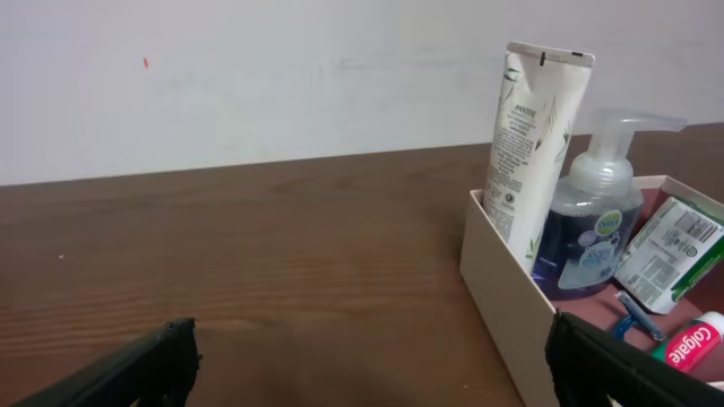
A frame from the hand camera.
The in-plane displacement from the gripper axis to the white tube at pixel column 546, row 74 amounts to 11.7 cm to the right and 4.4 cm up.
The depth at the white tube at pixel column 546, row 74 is 23.3 cm.
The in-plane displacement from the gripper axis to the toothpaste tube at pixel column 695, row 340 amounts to 24.0 cm to the right and 13.3 cm down.
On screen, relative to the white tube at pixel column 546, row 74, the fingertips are lower.
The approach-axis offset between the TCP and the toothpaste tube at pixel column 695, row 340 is 12.3 cm.
